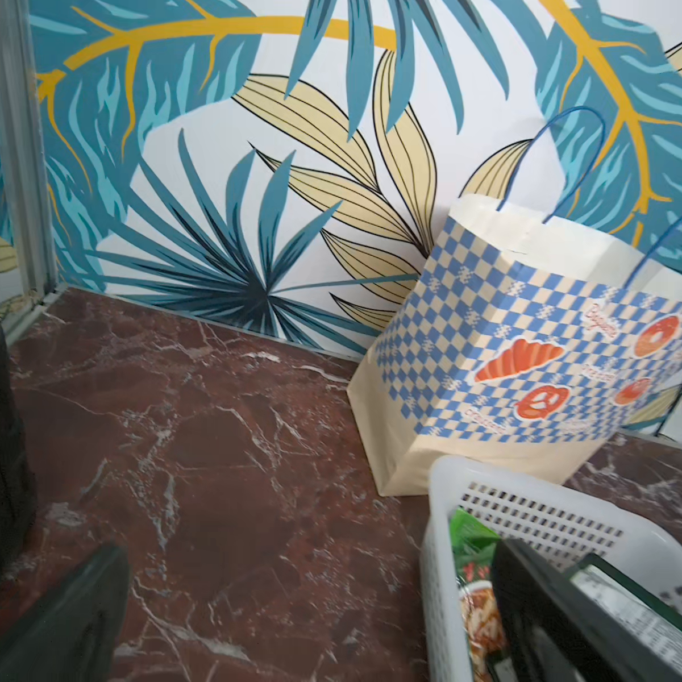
Q: Please report the left/right offset of the basket @ (566, 524) from the gripper. Tell me briefly.
A: For the basket @ (566, 524): 250 millimetres right.
Q: For alignment with the checkered paper bag @ (520, 353), is a rightward move of the end effector required? Return a boolean.
A: True
Q: Advance the TCP 300 millimetres along its approach direction: would it remain short of the basket @ (566, 524)? Return a boolean.
A: False
Q: If the end effector travels 100 millimetres straight along where it's pointed, does it stop short of the checkered paper bag @ (520, 353)? Return a boolean.
A: True
